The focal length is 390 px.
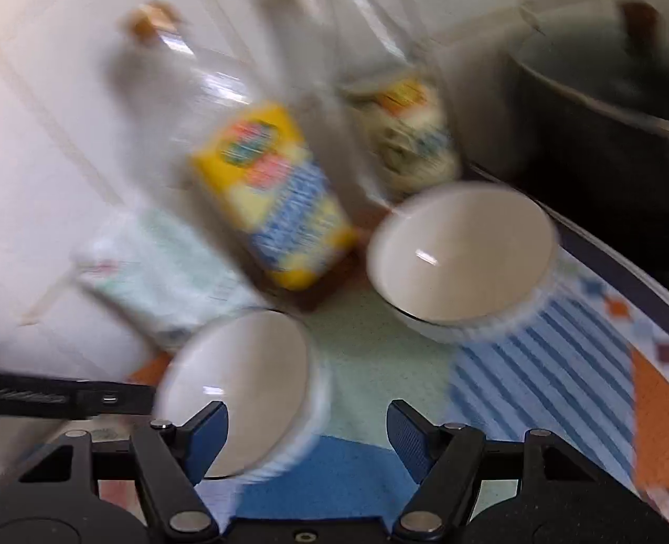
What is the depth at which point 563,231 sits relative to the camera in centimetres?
27.0

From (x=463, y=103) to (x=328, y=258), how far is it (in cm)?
21.5

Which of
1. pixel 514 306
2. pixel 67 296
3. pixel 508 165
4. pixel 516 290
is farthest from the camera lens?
pixel 508 165

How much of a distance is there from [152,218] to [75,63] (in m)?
0.142

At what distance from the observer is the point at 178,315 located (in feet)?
0.937

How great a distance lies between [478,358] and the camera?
0.231 m

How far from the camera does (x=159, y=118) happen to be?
0.262 metres

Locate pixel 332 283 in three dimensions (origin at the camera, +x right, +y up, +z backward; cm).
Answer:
(-0.1, -0.9, -31.3)

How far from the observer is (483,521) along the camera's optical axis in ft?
0.169

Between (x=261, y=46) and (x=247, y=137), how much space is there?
9.7 cm

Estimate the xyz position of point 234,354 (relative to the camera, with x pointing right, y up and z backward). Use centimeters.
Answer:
(-6.8, -5.6, -25.8)

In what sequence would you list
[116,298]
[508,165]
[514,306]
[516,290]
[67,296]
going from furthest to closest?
[508,165] > [67,296] > [116,298] > [516,290] > [514,306]

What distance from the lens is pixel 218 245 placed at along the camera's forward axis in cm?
31.4

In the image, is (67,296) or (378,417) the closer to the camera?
(378,417)

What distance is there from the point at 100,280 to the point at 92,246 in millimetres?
29

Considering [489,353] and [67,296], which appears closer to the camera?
[489,353]

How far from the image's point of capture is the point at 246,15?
0.804 ft

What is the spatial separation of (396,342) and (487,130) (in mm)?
260

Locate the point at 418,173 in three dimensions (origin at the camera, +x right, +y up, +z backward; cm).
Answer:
(6.4, 7.5, -28.6)

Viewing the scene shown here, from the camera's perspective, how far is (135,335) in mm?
347

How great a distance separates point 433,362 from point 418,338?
2.3 cm

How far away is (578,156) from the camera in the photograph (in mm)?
253

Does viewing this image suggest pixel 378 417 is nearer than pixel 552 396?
No
